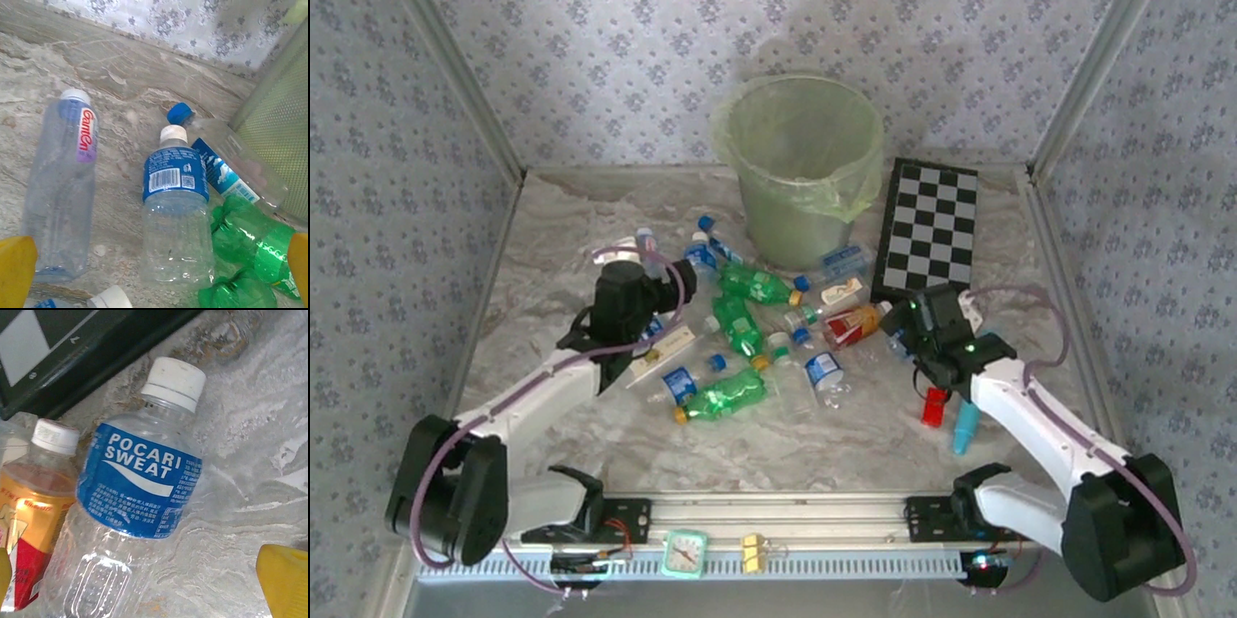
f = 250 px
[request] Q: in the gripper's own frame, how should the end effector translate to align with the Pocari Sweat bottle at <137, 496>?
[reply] 0.1 inches right; 0.3 inches up
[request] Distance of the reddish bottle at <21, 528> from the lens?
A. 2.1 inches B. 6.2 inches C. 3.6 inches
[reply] B
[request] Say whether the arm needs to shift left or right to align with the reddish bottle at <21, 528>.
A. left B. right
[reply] A
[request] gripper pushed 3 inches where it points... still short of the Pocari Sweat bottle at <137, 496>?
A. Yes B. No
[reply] B
